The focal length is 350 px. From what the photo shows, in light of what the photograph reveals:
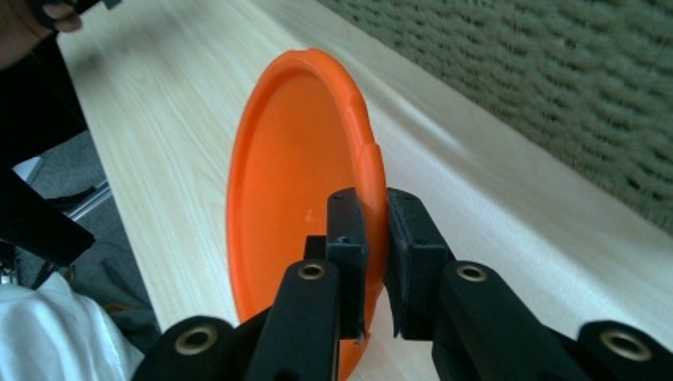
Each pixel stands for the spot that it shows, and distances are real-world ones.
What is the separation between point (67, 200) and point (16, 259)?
317mm

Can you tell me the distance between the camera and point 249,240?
21.6cm

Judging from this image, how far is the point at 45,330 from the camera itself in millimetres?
286

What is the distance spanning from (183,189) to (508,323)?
0.854ft

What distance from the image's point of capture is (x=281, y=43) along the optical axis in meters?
0.315

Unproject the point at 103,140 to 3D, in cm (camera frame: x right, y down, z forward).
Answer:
(-22.1, -4.7, 32.7)

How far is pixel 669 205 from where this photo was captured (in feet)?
0.506

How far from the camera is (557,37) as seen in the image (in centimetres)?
14.7

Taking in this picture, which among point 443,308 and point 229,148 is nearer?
point 443,308

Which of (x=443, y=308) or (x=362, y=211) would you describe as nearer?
(x=443, y=308)

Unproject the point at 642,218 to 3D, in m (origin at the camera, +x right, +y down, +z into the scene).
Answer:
(0.153, 0.014, 0.171)

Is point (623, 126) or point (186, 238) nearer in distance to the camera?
point (623, 126)

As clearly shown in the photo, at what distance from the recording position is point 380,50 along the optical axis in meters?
0.274

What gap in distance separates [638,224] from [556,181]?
0.135 ft

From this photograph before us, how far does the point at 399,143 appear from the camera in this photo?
230mm

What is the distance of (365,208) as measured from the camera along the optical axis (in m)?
0.091

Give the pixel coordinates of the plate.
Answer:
(294, 173)

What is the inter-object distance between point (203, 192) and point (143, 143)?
0.318ft
